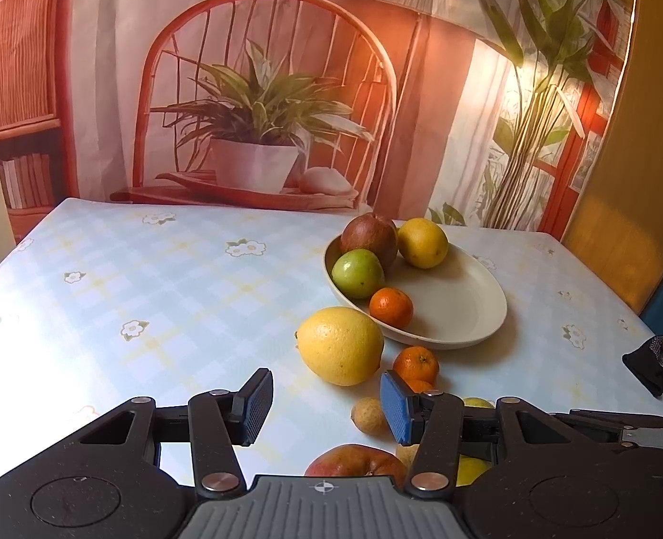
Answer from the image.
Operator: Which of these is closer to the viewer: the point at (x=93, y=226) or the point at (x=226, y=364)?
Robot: The point at (x=226, y=364).
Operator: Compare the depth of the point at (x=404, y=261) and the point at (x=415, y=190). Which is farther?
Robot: The point at (x=415, y=190).
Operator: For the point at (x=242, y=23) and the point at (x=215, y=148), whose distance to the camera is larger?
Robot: The point at (x=215, y=148).
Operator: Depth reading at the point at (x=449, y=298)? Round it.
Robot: 37 cm.
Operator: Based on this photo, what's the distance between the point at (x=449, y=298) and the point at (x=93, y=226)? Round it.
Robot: 44 cm.
